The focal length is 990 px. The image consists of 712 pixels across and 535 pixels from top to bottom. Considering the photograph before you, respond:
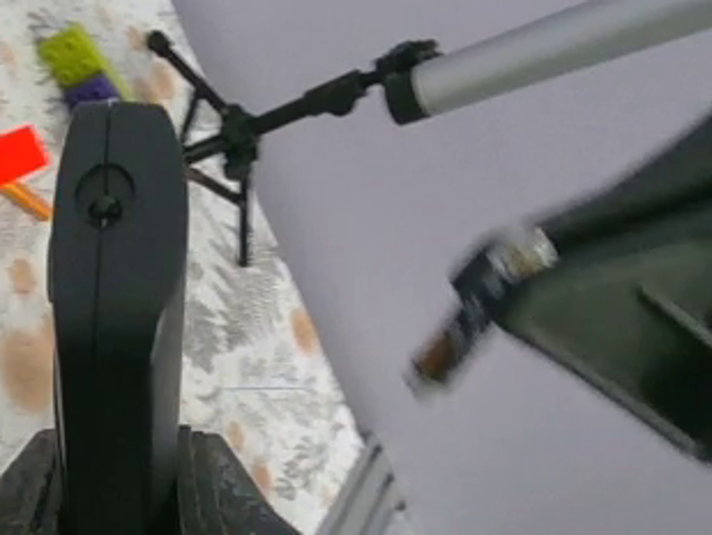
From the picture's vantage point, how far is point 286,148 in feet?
2.81

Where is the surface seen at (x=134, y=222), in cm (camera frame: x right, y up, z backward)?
(-2.2, 0.4, -9.5)

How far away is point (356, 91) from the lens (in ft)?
2.13

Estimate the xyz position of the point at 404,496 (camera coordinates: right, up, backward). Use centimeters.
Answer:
(4.1, -21.2, -93.0)

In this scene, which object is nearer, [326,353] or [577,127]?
[577,127]

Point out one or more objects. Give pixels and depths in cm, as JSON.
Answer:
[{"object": "remote control", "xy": [116, 284], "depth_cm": 9.1}]

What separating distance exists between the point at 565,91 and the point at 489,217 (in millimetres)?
111

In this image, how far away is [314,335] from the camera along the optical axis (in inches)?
34.25

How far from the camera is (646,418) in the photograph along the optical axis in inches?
9.89

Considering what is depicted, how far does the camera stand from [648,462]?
868mm

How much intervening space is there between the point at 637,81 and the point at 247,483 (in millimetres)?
716

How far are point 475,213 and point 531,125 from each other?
0.262 ft

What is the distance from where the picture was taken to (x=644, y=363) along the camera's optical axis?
0.24 metres

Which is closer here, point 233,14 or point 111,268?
point 111,268

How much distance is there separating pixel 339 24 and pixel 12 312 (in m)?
0.41

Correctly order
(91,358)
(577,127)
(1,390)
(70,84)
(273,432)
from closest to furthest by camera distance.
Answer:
(91,358) → (1,390) → (70,84) → (273,432) → (577,127)

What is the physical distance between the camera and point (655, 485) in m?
0.87

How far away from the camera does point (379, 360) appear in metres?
0.89
